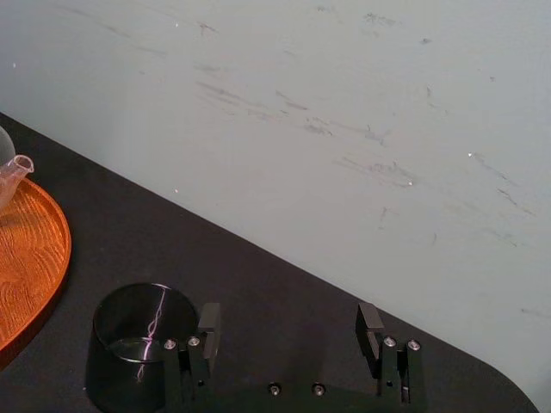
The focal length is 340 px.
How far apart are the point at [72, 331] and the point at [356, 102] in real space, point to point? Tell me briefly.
A string stretched from the point at [72, 331] to the point at [356, 102] would measure 13.2 inches.
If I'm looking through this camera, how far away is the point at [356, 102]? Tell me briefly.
The distance from the camera to the point at [356, 102] is 14.2 inches.
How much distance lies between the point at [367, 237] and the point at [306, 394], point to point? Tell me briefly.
The estimated distance from the point at [306, 394] to the point at [367, 237] is 12.1 inches.
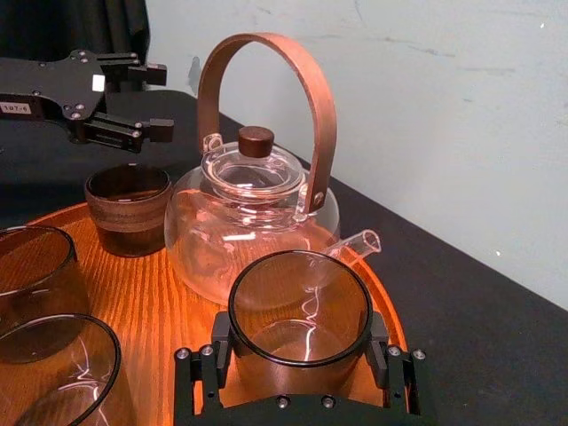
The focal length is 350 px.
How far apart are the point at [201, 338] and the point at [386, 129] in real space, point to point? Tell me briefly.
A string stretched from the point at [201, 338] to the point at [386, 129] would measure 12.3 inches.
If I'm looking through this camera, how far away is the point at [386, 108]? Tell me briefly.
The distance from the camera to the point at [386, 108] is 16.1 inches.
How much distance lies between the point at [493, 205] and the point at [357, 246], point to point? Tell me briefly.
The estimated distance from the point at [357, 246] to the point at [493, 205] is 8.0 inches.
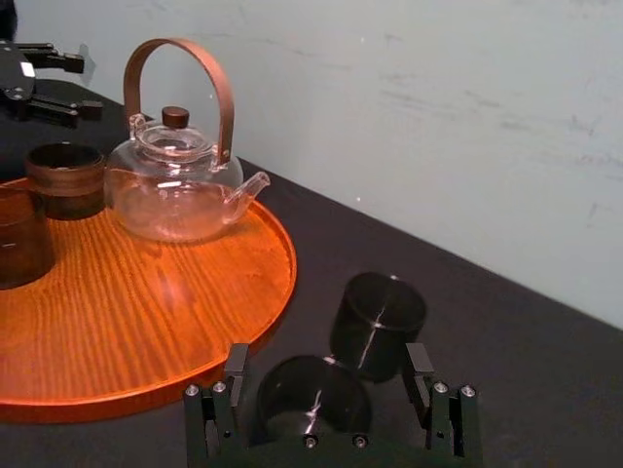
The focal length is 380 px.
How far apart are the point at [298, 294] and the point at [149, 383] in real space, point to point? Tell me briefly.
A string stretched from the point at [298, 294] to the point at [149, 383] would measure 6.1 inches.
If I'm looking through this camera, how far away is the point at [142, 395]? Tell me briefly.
The distance from the camera to the point at [142, 395] is 9.5 inches.
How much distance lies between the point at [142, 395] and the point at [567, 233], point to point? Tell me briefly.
The estimated distance from the point at [567, 233] to the point at [142, 395] is 17.8 inches.
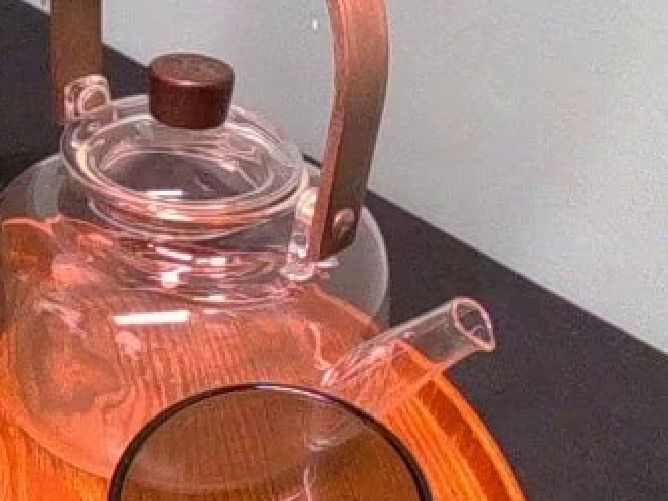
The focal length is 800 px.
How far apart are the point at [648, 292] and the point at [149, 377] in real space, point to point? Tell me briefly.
A string stretched from the point at [648, 292] to the point at [149, 377] would measure 10.2 inches.
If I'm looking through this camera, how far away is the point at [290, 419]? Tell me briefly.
The distance from the camera to the point at [290, 419] is 7.5 inches.
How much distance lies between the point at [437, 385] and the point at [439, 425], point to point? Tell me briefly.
The estimated distance from the point at [439, 425] to the point at [437, 385] is 0.6 inches.
